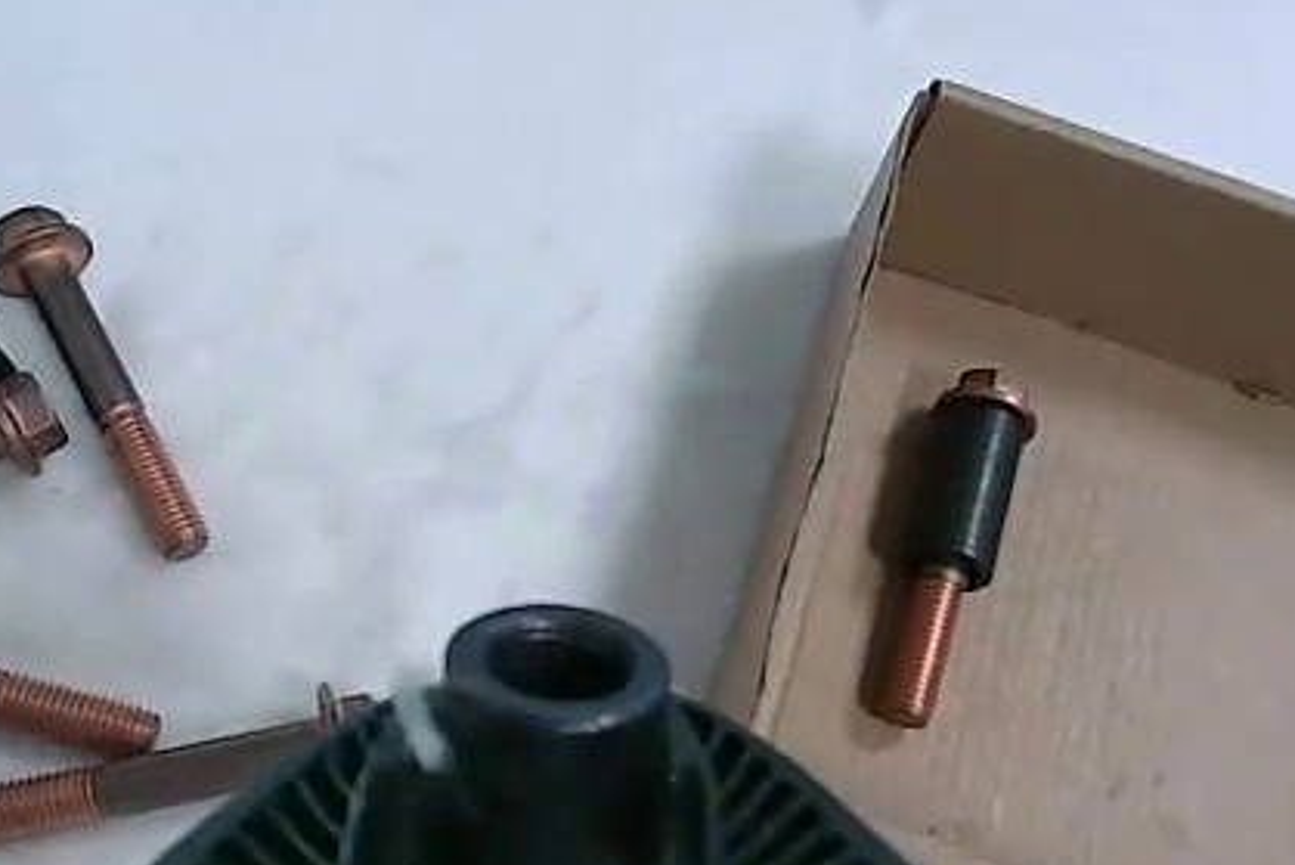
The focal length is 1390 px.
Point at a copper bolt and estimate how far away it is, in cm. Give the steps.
Location: (41, 252)
Endpoints: (11, 215), (207, 528)
Size in the image = √((207 - 11)² + (528 - 215)²) = 369 px
Actual size ≈ 7.3 cm
Distance from the camera = focal length × actual size / size in the image = 1390 × 7.3 / 369 = 27.5 cm
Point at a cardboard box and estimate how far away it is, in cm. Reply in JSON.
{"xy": [1234, 779], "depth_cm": 26.2}
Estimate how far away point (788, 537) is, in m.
0.245
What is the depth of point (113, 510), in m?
0.258
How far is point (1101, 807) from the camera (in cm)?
25.6
